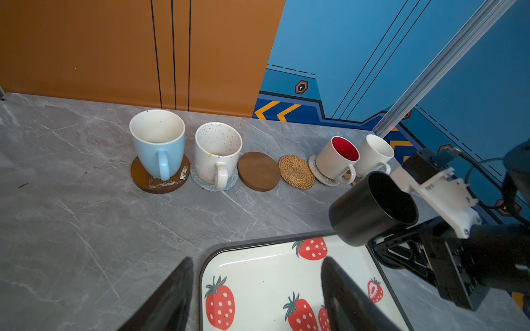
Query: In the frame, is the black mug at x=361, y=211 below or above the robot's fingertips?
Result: In the frame, the black mug at x=361, y=211 is above the robot's fingertips.
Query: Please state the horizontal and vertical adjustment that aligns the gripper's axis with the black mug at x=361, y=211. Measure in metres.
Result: To center the black mug at x=361, y=211 on the tool axis, the gripper moves 0.15 metres right and 0.10 metres down.
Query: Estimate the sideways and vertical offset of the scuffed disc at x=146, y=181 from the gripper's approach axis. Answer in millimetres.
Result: The alignment correction needed for the scuffed disc at x=146, y=181 in gripper coordinates is 210 millimetres left and 102 millimetres down.
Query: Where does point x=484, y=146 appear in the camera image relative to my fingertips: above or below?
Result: In the camera image, point x=484, y=146 is above the fingertips.
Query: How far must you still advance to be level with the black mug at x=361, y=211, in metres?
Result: 0.15 metres along the approach axis.
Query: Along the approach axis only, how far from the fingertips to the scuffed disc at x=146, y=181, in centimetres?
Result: 24 centimetres in the pointing direction.
